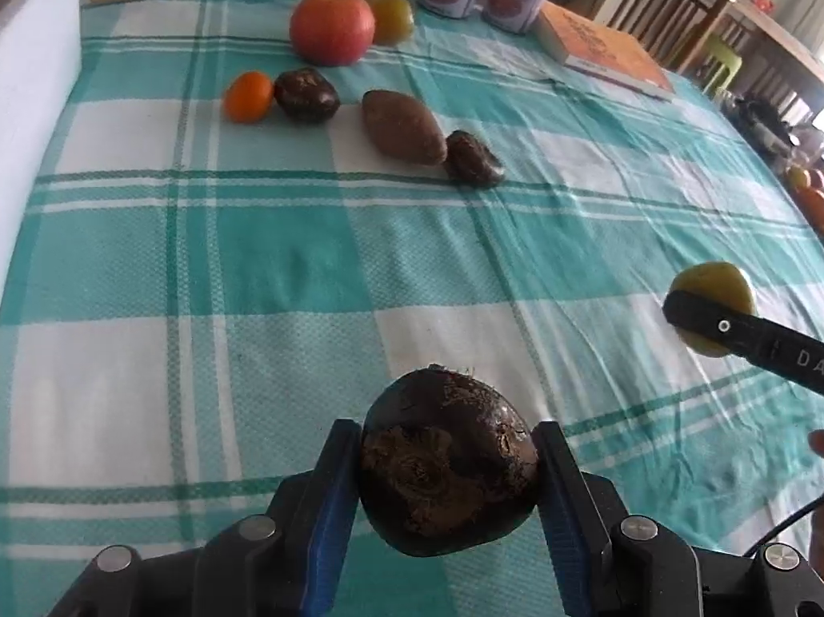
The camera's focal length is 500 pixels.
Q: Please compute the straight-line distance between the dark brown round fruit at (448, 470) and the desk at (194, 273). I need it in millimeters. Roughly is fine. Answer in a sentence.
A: In the real scene, the dark brown round fruit at (448, 470) and the desk are separated by 179 mm, point to point.
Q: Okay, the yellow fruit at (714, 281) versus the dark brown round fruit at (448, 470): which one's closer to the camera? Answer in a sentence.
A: In the comparison between the yellow fruit at (714, 281) and the dark brown round fruit at (448, 470), the closer to the camera is the dark brown round fruit.
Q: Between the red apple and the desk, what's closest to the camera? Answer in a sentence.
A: Between the red apple and the desk, the one closer to the camera is the desk.
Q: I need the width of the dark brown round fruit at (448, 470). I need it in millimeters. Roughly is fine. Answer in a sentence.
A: Edge to edge, the dark brown round fruit at (448, 470) spans 37 mm.
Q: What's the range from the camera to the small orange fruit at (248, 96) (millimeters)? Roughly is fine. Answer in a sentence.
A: The camera's distance to the small orange fruit at (248, 96) comes out to 268 mm.
